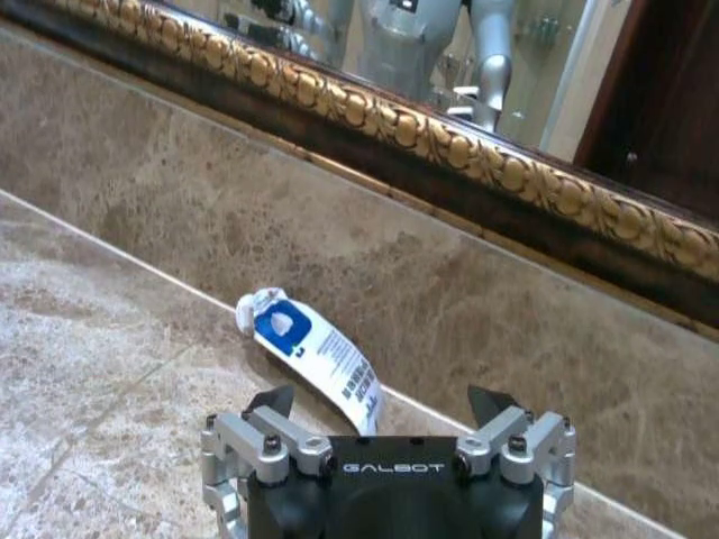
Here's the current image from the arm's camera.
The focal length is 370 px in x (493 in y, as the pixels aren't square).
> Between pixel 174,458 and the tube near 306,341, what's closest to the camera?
pixel 174,458
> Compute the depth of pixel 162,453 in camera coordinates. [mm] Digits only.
222
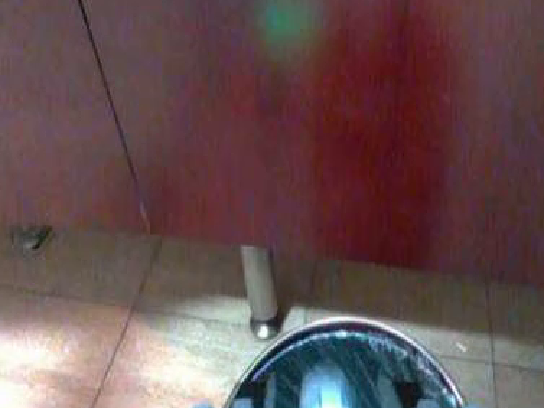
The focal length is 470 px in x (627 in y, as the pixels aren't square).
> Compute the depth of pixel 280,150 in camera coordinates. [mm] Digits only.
528
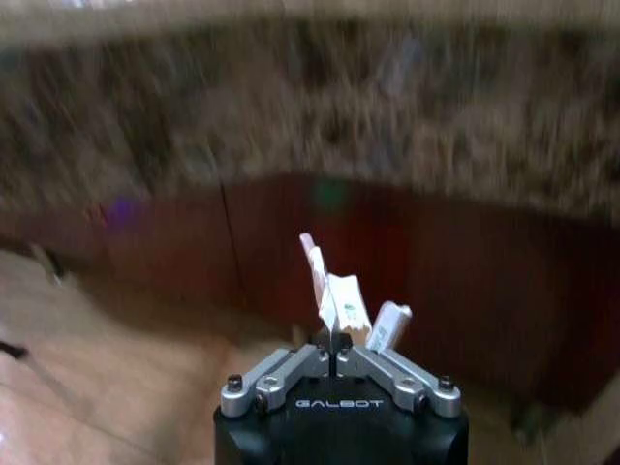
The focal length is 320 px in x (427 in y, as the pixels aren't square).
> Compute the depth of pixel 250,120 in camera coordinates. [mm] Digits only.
447
